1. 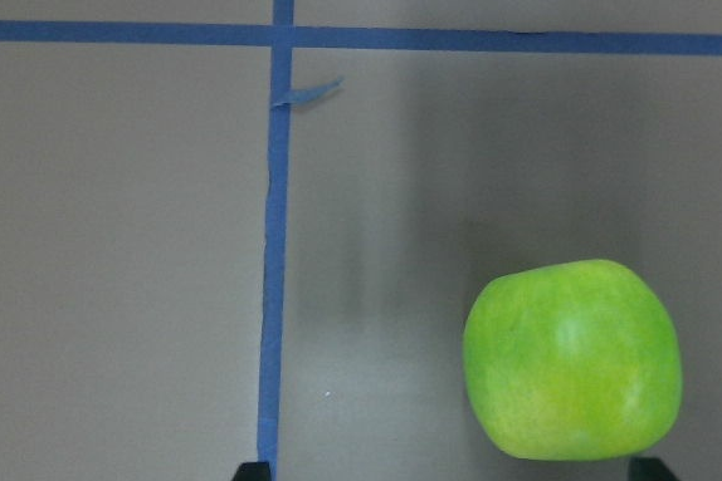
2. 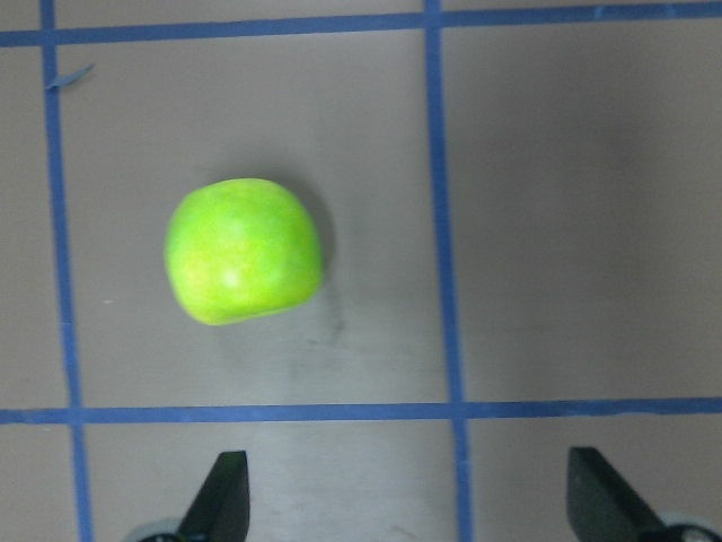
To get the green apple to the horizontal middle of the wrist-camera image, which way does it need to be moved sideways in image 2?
right

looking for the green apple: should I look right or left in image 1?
right

